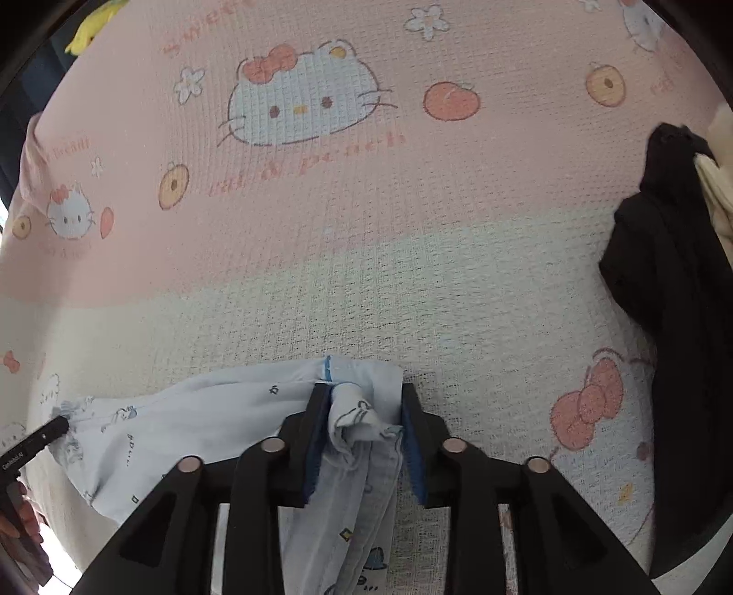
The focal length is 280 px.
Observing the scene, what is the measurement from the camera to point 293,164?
0.763 ft

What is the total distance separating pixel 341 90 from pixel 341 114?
0.129 feet

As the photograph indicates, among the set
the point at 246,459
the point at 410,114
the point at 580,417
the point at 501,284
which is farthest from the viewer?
the point at 410,114

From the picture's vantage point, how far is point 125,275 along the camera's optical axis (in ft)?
0.765

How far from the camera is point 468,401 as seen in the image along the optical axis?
12.6 centimetres

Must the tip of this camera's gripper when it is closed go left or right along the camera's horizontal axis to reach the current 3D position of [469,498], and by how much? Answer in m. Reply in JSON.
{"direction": "right", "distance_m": 0.024}

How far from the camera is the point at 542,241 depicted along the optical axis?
15.7 centimetres

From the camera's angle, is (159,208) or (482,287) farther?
(159,208)

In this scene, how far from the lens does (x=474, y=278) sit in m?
0.156

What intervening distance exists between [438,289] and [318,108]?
0.236m

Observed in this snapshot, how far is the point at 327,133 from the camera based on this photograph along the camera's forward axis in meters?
0.232

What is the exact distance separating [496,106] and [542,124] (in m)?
0.050

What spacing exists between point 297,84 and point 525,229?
27.7 cm

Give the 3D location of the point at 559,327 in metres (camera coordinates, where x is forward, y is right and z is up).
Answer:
(0.130, 0.105, -0.005)

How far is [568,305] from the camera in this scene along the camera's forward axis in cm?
13.3

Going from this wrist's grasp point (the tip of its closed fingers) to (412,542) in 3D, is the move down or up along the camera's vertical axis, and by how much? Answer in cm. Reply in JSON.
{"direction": "down", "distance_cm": 6.6}

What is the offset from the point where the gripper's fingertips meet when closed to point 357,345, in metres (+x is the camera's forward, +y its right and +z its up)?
(0.025, -0.007, 0.021)

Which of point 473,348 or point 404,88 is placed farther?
point 404,88

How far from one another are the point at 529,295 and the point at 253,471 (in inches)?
6.15

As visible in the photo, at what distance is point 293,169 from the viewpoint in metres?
0.232

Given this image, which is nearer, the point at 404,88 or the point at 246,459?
the point at 246,459

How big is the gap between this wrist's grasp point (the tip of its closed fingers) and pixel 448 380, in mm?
39

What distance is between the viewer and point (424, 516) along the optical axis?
103 mm

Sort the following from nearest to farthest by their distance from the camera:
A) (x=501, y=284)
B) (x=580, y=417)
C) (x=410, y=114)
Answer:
(x=580, y=417)
(x=501, y=284)
(x=410, y=114)

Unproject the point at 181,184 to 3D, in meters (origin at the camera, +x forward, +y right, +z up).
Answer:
(0.245, -0.213, 0.153)

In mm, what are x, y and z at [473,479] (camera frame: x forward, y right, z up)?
(62, 28, -43)

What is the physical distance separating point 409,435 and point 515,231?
5.88 inches
